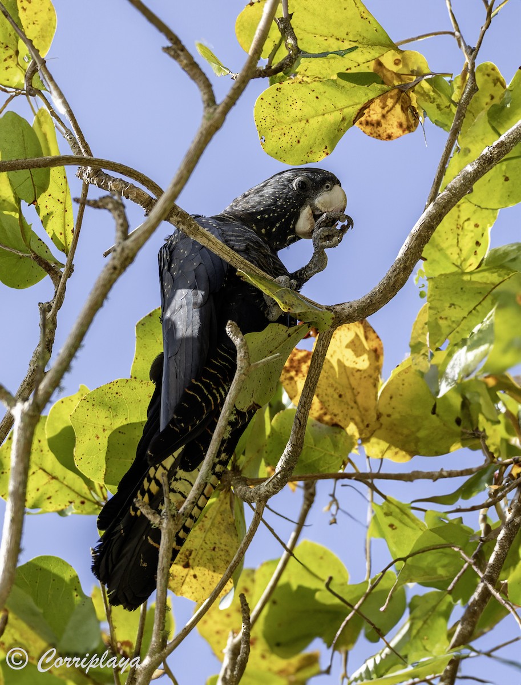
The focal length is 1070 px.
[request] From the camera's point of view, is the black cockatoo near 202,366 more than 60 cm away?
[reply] Yep.
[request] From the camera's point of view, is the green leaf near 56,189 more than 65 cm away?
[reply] Yep.
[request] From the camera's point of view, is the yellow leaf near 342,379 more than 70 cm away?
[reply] Yep.
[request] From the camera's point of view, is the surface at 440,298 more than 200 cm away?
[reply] Nope.
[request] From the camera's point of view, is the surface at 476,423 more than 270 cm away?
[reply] Nope.
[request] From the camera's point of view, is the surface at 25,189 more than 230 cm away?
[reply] Nope.
